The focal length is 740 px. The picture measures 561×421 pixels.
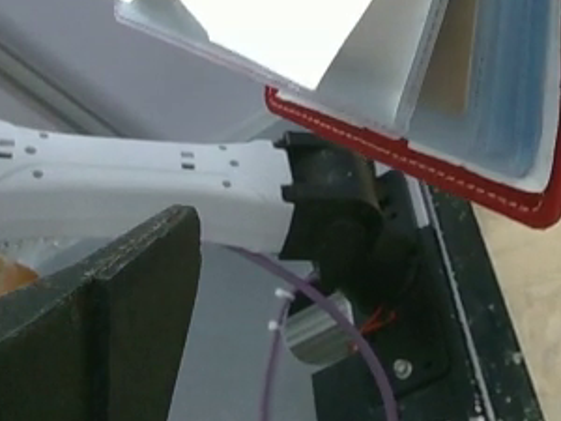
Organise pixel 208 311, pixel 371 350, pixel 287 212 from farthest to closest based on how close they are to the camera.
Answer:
pixel 208 311 → pixel 371 350 → pixel 287 212

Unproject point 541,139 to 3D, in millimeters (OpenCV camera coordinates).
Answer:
(55, -15, 148)

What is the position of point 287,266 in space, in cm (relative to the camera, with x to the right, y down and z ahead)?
(0.7, 4.7, 64.0)

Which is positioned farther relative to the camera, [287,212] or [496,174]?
[287,212]

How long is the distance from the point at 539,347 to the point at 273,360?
0.229m

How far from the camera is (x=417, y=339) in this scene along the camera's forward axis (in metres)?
0.549

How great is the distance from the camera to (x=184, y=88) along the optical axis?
0.805 metres

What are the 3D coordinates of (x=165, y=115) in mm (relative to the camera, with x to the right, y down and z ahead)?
(-124, -106, 832)

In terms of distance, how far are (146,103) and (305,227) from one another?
38.2 centimetres

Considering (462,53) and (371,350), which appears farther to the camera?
(371,350)

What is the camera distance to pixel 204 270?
754 millimetres

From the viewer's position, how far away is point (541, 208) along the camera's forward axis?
0.517 ft

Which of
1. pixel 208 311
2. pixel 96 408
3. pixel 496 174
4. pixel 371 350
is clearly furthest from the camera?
pixel 208 311

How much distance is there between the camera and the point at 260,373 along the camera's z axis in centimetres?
63.6

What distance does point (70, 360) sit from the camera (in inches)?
3.88

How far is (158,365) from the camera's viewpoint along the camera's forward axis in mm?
131

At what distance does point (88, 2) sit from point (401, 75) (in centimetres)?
65.2

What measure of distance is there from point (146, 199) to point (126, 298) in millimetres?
358

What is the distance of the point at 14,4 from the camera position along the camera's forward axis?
2.364 ft

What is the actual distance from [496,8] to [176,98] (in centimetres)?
70.3

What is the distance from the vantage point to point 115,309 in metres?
0.112

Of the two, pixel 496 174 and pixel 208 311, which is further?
pixel 208 311
